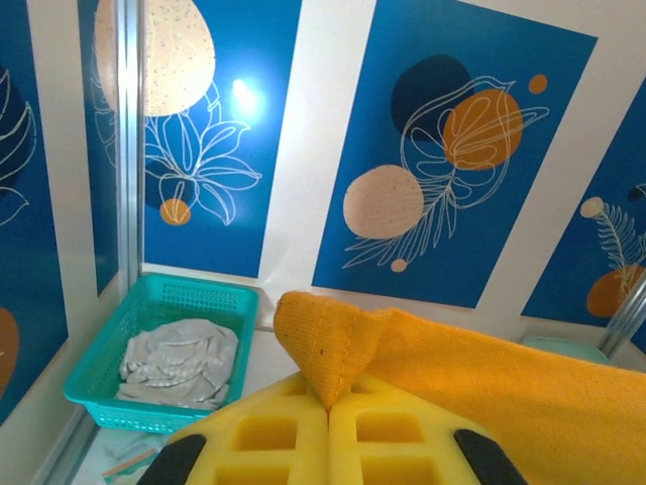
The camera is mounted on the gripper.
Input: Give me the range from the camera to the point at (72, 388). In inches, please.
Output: The depth is 22.8 inches.
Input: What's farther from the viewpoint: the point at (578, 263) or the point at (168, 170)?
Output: The more distant is the point at (578, 263).
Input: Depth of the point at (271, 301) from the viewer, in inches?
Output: Roughly 36.8 inches from the viewpoint.
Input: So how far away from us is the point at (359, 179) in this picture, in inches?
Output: It's roughly 31.9 inches from the lens.
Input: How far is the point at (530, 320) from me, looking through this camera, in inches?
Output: Its depth is about 39.5 inches.
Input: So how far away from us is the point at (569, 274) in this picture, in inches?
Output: 37.3 inches from the camera.
